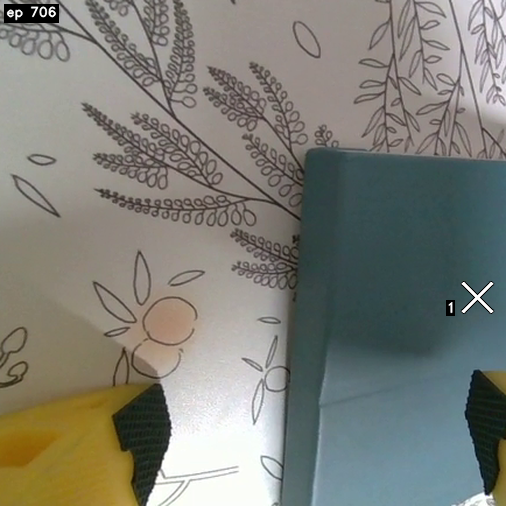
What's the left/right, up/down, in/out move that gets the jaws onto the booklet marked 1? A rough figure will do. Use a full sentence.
Measured from the fingertips in the gripper frame, the booklet marked 1 lies 0.04 m right, 0.01 m up and 0.02 m forward.
